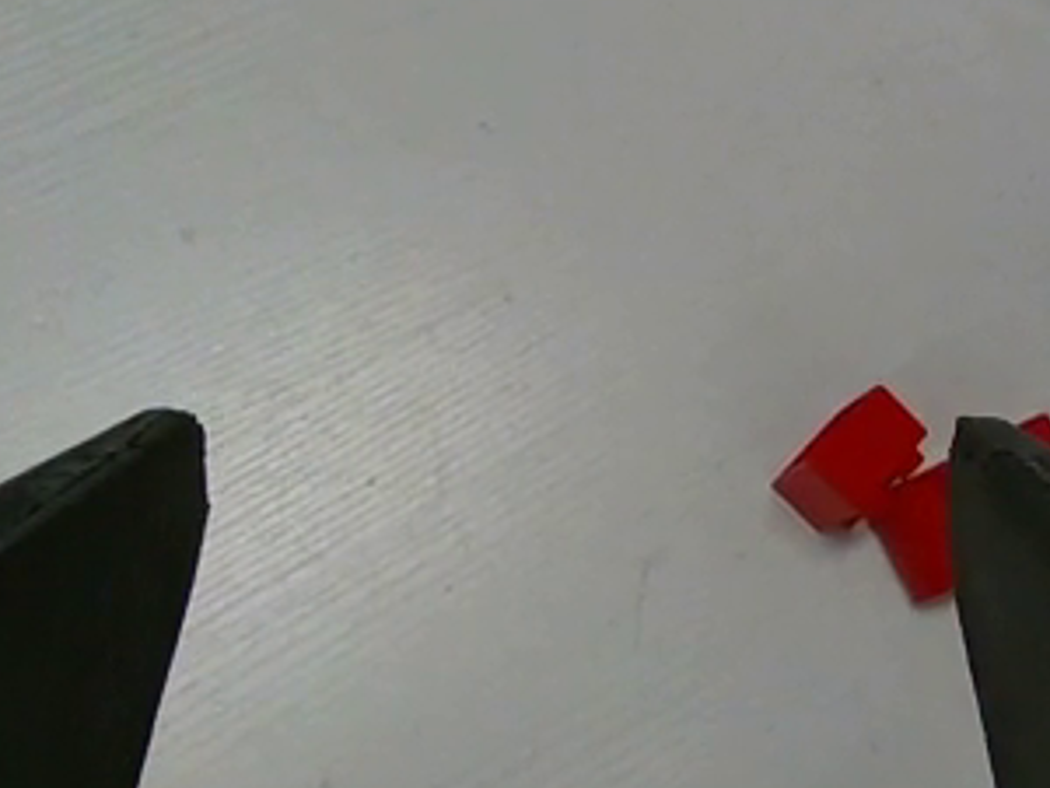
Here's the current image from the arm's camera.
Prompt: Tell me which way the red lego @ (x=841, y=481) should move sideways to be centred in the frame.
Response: Left.

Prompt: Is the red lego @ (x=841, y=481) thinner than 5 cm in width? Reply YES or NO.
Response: YES.

